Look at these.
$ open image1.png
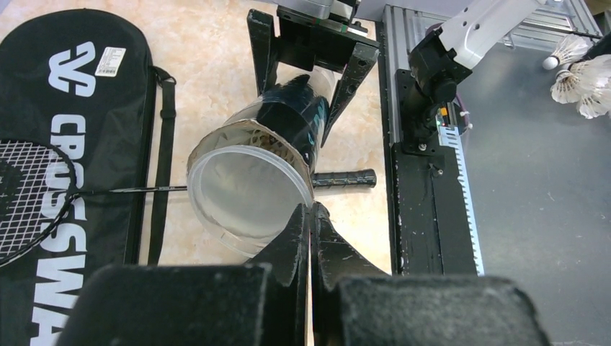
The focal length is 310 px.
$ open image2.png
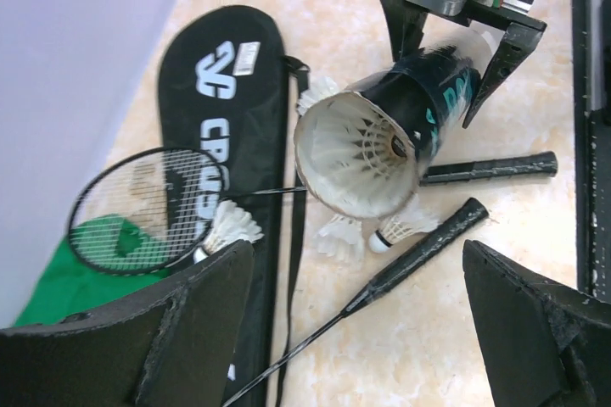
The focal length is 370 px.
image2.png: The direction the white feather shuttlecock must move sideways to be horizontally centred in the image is left.
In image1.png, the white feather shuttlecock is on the right.
